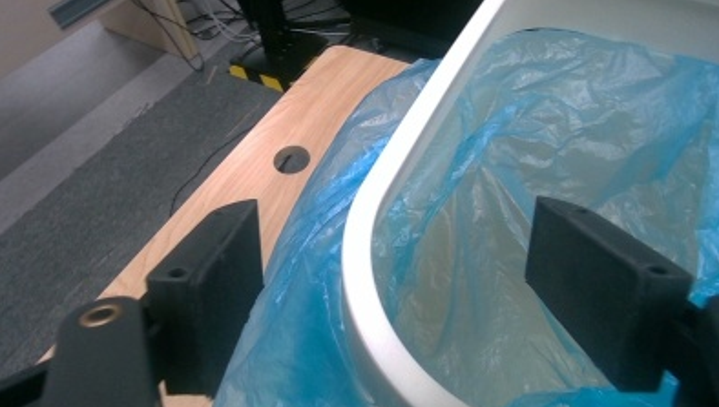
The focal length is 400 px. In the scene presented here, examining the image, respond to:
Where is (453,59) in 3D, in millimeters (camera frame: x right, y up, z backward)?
(27, 42, -115)

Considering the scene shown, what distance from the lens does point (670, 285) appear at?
0.067m

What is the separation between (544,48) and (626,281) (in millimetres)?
123

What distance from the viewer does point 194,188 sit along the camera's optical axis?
124.9 centimetres

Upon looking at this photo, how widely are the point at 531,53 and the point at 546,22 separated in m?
0.017

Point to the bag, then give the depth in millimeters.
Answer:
(559, 119), 155 millimeters

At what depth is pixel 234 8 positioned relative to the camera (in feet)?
5.315

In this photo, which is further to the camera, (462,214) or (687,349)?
(462,214)

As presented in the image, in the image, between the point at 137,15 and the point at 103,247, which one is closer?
the point at 103,247

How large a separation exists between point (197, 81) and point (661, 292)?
169.2cm

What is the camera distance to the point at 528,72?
0.157 m

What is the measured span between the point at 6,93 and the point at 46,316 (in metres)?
1.049

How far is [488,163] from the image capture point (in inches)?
5.81

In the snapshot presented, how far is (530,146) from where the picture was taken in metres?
0.154

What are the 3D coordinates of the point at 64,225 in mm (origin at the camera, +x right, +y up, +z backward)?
(-899, -67, -1190)

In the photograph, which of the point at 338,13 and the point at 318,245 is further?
the point at 338,13

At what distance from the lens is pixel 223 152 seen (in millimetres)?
1328

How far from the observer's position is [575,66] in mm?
157
